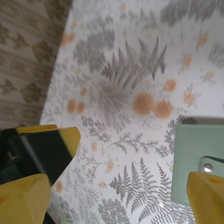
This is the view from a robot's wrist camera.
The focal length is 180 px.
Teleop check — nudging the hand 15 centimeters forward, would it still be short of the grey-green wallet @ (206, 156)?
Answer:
nope
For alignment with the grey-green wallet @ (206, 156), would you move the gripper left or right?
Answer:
right
